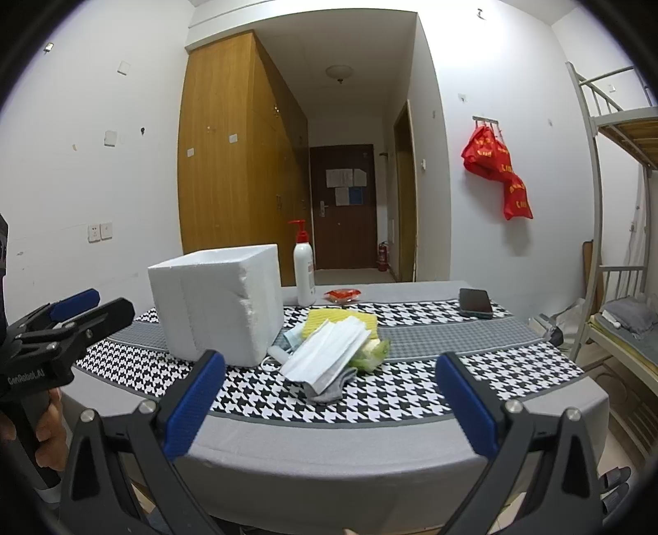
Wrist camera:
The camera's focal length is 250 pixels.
distance between the grey sock seen at (333, 389) and the houndstooth cloth seen at (394, 395) - 75 mm
depth at the grey sock seen at (333, 389) - 280 mm
which nearer the red packet seen at (342, 294) vs the houndstooth cloth seen at (394, 395) - the houndstooth cloth
distance between the red packet seen at (342, 294) and the white foam box seen at (217, 302) - 323 mm
farther from lens, the dark phone seen at (474, 302) or the white foam box seen at (217, 302) - the dark phone
camera range to point (385, 274) - 3733 mm
point (441, 86) distance from lens - 1112 mm
the pump bottle seen at (304, 271) z-depth - 564 mm
